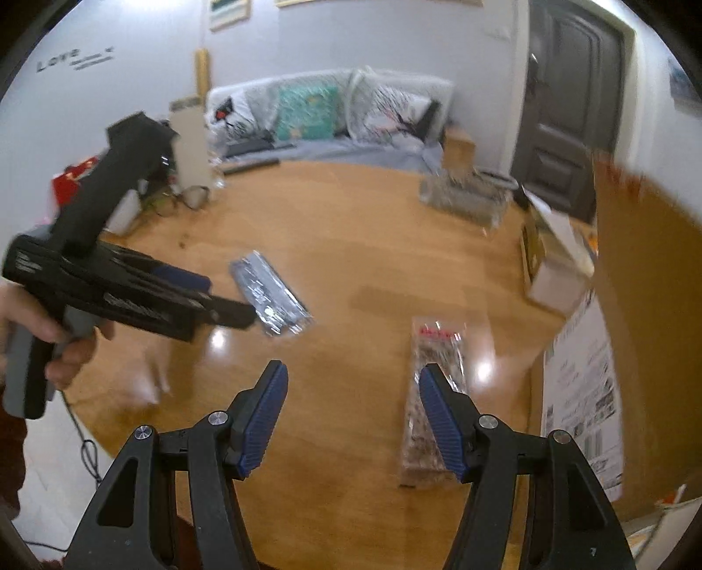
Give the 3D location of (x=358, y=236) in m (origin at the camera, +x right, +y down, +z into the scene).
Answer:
(0.010, -0.079, 0.335)

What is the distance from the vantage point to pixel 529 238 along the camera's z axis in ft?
0.94

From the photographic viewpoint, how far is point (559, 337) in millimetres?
150

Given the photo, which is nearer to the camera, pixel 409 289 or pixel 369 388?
pixel 369 388

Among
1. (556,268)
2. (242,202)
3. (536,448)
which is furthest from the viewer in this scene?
(242,202)

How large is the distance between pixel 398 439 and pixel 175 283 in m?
0.21

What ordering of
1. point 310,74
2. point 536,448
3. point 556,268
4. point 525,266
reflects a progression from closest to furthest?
point 536,448 → point 556,268 → point 525,266 → point 310,74

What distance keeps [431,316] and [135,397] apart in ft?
0.87

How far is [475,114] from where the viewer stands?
4.042 ft

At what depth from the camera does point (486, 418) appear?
0.241ft

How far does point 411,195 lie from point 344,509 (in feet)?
1.54

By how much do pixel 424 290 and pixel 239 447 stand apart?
230 millimetres

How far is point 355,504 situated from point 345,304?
0.546 ft

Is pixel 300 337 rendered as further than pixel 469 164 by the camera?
No

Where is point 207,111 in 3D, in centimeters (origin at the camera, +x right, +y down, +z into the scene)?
(-110.4, -145.8, 149.3)

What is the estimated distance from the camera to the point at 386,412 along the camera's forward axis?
0.17 metres

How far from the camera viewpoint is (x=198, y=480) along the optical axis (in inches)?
1.86

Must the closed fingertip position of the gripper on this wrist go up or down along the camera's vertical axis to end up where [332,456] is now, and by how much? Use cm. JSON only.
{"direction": "down", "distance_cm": 5.9}

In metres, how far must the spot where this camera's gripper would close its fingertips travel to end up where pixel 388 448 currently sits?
0.06

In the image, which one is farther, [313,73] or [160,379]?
[313,73]

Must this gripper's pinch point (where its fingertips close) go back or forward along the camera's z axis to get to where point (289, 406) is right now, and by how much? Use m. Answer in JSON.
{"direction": "forward", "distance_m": 0.039}

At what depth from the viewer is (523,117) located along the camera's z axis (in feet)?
4.09

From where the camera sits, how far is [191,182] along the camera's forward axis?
0.39 m

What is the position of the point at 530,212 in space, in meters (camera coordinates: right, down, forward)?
(0.253, -0.122, 0.305)

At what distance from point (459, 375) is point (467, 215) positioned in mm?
308

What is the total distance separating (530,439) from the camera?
0.07 m

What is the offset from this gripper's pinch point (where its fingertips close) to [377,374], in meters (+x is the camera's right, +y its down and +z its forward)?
(0.019, 0.018, 0.061)
